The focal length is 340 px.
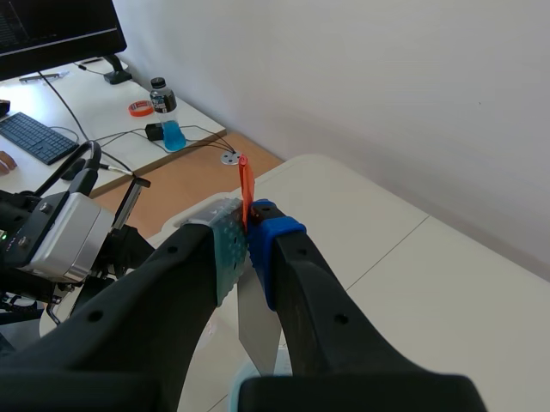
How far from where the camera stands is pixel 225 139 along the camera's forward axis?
112.8cm

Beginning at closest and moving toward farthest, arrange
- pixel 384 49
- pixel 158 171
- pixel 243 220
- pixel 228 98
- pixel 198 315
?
1. pixel 198 315
2. pixel 243 220
3. pixel 384 49
4. pixel 158 171
5. pixel 228 98

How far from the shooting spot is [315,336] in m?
0.06

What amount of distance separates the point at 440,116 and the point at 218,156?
66.6 centimetres

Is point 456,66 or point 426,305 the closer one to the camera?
point 426,305

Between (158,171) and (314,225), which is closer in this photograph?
(314,225)

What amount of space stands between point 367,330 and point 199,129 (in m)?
1.17

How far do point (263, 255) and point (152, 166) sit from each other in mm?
1009

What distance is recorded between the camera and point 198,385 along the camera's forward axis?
14.86 inches

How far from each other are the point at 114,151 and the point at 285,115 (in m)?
0.57

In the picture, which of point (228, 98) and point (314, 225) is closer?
point (314, 225)

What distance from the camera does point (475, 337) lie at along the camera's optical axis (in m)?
0.41

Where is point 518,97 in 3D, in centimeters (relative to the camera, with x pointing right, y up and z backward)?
(35.3, 15.9, -49.1)

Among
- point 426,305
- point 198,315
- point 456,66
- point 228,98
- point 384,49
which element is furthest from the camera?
point 228,98

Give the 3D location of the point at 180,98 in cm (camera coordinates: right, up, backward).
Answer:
(-40.6, 43.2, -136.0)

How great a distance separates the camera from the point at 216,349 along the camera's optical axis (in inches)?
16.00

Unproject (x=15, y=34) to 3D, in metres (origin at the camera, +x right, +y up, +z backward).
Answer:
(-0.848, 0.546, -1.066)

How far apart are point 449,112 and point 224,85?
2.348 feet

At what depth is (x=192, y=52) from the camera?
3.676 ft

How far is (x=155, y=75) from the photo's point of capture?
1434 mm

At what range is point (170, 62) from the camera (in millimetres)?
1272

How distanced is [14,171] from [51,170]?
0.12 meters

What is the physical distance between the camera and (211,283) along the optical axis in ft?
0.34
